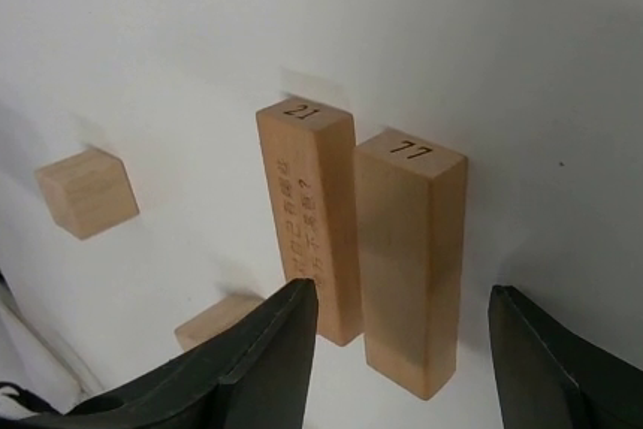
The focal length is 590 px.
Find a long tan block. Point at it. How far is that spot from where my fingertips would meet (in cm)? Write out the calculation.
Where the fingertips would meet: pixel (399, 296), depth ≈ 14.9 cm
Long tan block: pixel (410, 180), depth ≈ 13.2 cm
Ahead = object depth - fingertip depth = 13.2 - 14.9 = -1.7 cm
Right of the fingertips ≈ 0.3 cm
Down from the fingertips ≈ -2.8 cm
Straight-line distance = √(ahead² + right² + down²) = √((-1.7)² + 0.3² + (-2.8)²) = 3.3 cm
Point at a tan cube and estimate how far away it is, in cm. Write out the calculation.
Pixel: (88, 195)
Edges: (50, 208), (127, 177)
Apparent size = √((127 - 50)² + (208 - 177)²) = 83 px
Physical size ≈ 3.8 cm
Distance from the camera = focal length · physical size / apparent size = 590 · 3.8 / 83 = 27.0 cm
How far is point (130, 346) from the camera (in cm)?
40.4
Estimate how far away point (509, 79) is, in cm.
12.2
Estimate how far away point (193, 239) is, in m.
0.26
